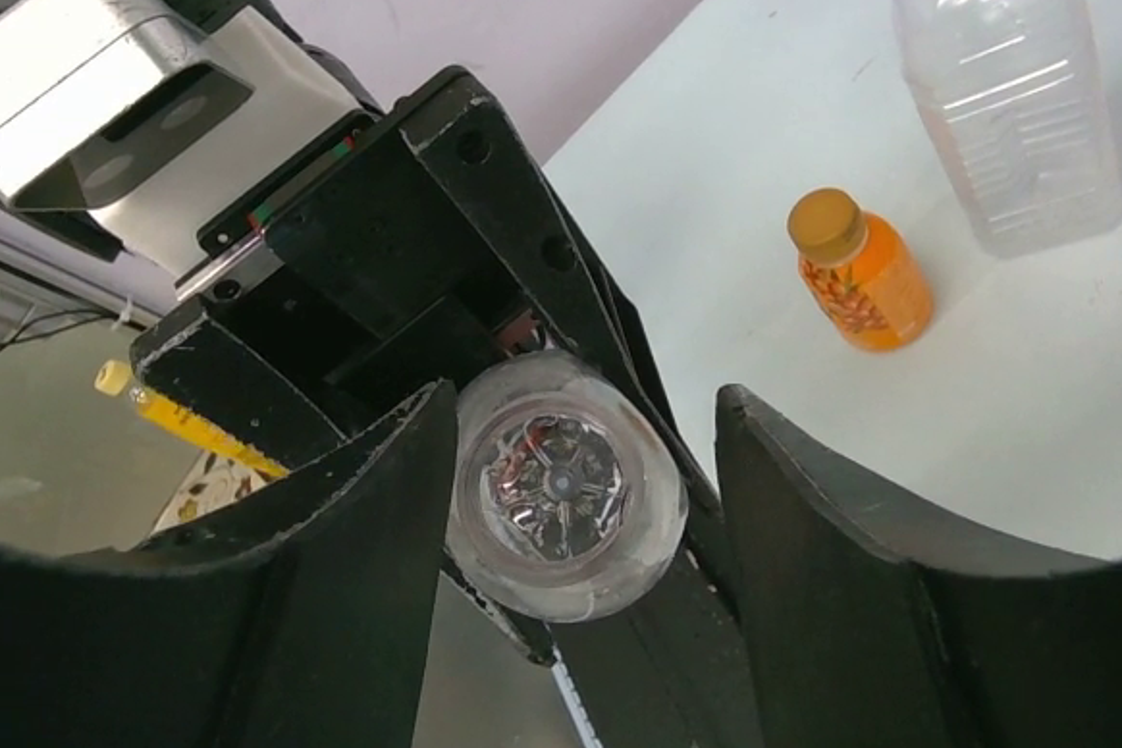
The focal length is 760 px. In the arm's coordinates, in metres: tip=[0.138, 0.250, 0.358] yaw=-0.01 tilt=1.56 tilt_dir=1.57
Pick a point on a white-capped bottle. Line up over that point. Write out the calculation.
White-capped bottle: pixel (991, 8)
Going straight down, the gripper lands at: (685, 470)
Offset right in the image ~ 0.117 m
Offset up in the image ~ 0.230 m
Image right, in the arm's axes = (cos(yaw), sin(yaw)) = (cos(-0.01), sin(-0.01)) = (1.000, -0.010)
Image up, in the arm's axes = (-sin(yaw), cos(yaw)) = (0.010, 1.000)
Move = offset right * image right + offset up * image up = 0.117 * (1.000, -0.010) + 0.230 * (0.010, 1.000) = (0.119, 0.229) m
Goal = tip + move = (0.138, 0.250) + (0.119, 0.229) = (0.257, 0.479) m
Distance to move = sqrt(0.119**2 + 0.229**2) = 0.258 m
Already lined up (within 0.02 m)? 0.258 >= 0.02, so no
